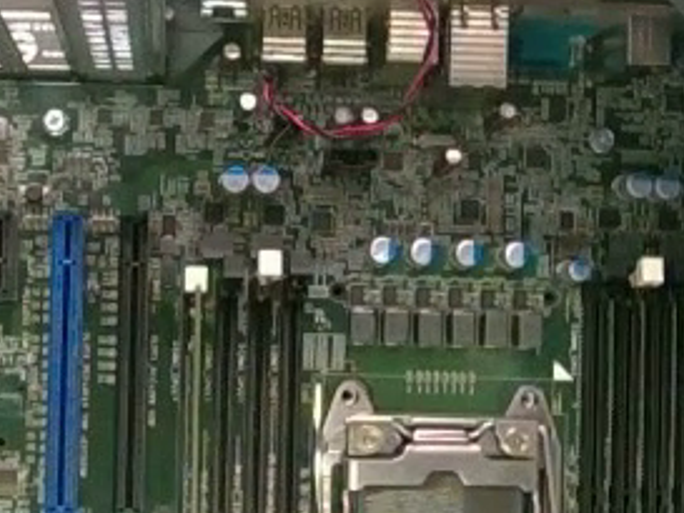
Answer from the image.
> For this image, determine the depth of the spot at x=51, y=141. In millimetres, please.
305
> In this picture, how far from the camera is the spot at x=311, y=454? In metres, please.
0.309
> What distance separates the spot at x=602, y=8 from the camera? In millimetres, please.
311
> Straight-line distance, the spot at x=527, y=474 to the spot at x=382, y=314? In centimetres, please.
6.7
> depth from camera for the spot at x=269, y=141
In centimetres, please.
31.3
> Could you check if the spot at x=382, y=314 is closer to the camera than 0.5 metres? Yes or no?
yes
